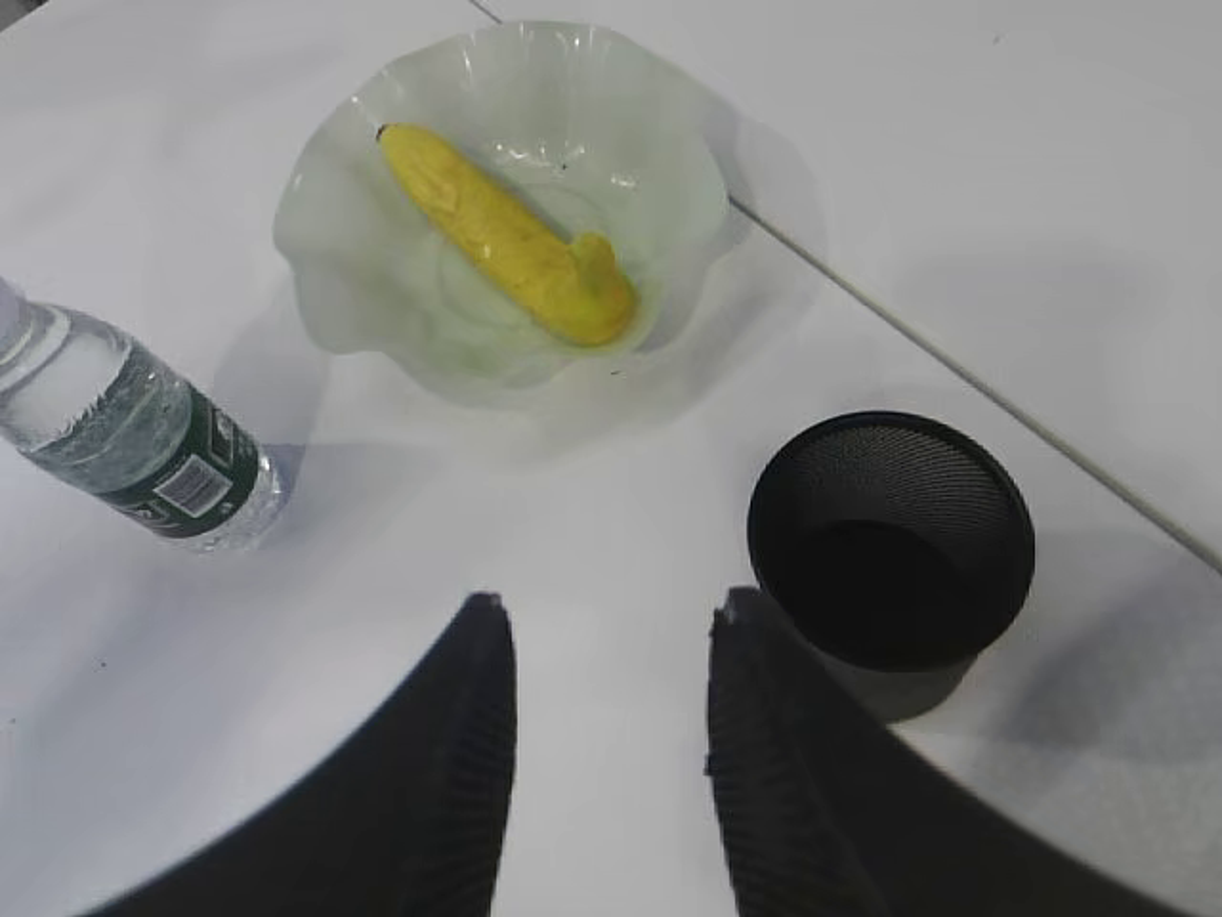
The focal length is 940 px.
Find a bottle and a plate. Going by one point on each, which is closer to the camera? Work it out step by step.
Bottle: pixel (125, 430), depth: about 34.2 cm
Plate: pixel (346, 191), depth: about 45.4 cm
Comparison: 34.2 < 45.4
Closer to the camera: bottle
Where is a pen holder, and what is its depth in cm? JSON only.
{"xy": [888, 537], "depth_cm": 35.3}
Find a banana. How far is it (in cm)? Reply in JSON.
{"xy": [506, 237], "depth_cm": 43.0}
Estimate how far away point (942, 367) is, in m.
0.402
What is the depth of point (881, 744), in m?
0.082
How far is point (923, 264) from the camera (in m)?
0.428
